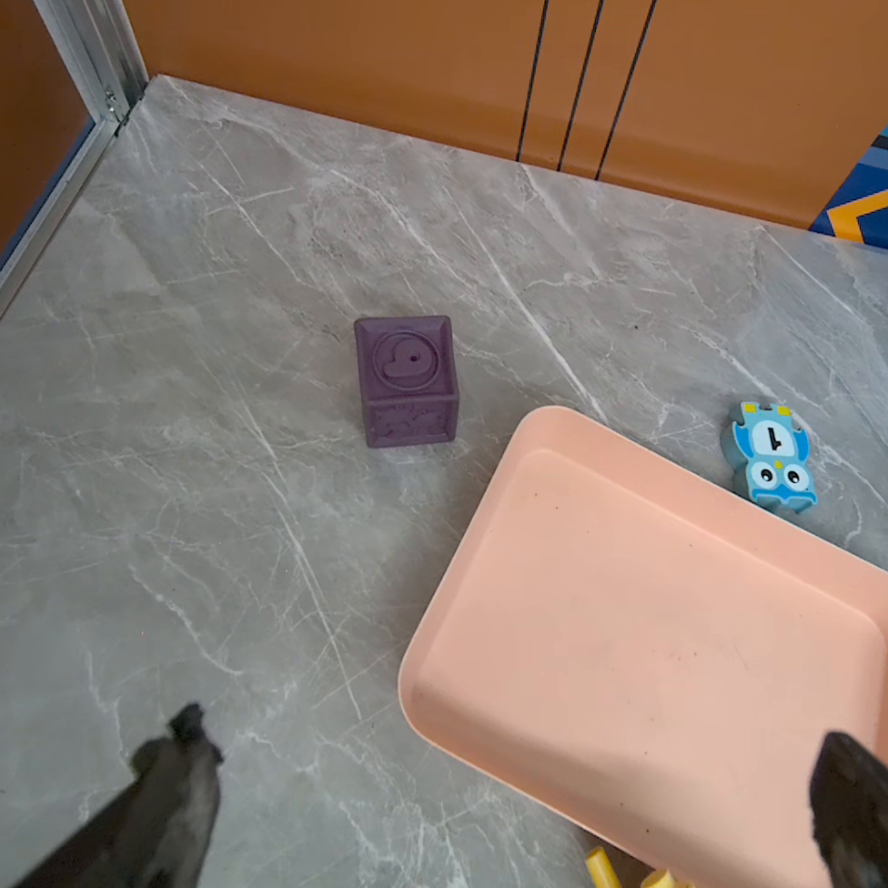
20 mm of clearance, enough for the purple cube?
No
